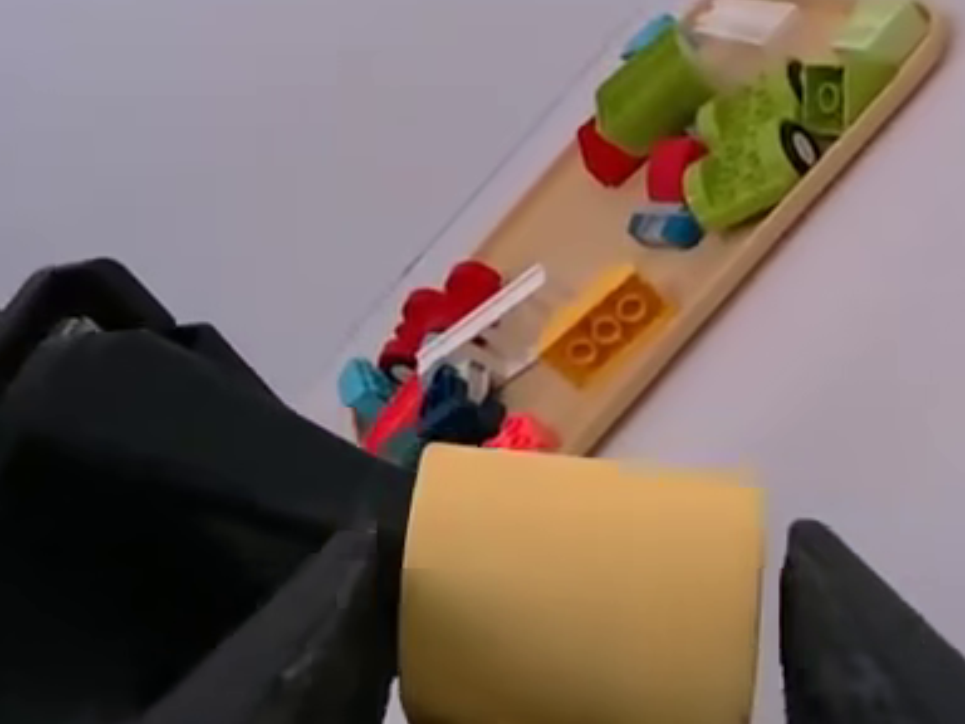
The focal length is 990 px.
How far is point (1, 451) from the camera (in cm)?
11.9
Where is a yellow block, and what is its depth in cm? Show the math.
Position in the image: (579, 597)
Opposite edges: (400, 620), (756, 645)
Size in the image = sqrt((756 - 400)^2 + (645 - 620)^2) = 357 px
Actual size ≈ 3.1 cm
Depth = focal length * actual size / size in the image = 990 * 3.1 / 357 = 8.6 cm
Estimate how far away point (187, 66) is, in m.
0.70
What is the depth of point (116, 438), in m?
0.12
